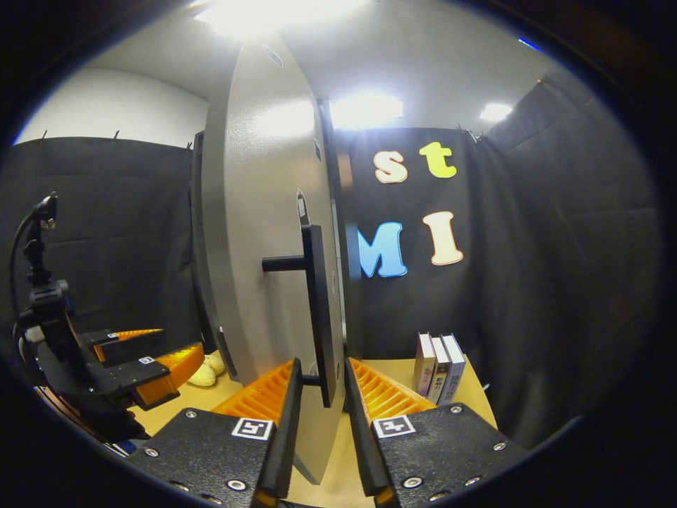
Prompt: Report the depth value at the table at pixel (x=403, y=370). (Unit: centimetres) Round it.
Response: Roughly 65 centimetres

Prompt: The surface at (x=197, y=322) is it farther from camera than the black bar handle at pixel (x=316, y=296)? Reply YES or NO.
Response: YES

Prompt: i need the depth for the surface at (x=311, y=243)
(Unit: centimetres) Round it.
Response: Roughly 11 centimetres

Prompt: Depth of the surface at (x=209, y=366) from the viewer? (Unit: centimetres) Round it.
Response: Roughly 56 centimetres

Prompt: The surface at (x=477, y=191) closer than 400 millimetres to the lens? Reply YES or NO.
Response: NO

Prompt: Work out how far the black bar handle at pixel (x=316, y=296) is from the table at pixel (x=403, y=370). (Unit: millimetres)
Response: Roughly 727 millimetres

